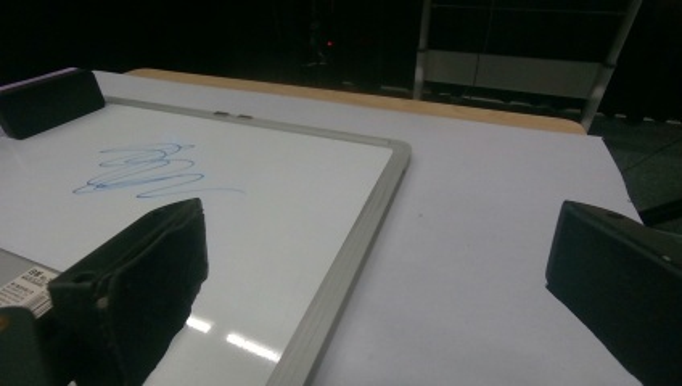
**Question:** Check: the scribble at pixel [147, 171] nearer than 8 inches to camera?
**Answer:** No

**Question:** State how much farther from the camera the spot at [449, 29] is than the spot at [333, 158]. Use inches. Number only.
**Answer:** 49.0

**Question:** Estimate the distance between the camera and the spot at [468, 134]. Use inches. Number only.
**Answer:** 15.3

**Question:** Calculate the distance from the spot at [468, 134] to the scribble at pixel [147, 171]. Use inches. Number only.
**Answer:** 13.1

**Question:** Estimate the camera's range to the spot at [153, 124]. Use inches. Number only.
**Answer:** 16.1

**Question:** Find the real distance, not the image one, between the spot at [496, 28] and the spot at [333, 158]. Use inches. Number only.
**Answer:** 60.3

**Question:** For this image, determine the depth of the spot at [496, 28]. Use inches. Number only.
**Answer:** 59.8

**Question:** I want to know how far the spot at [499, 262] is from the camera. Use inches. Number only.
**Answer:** 9.3

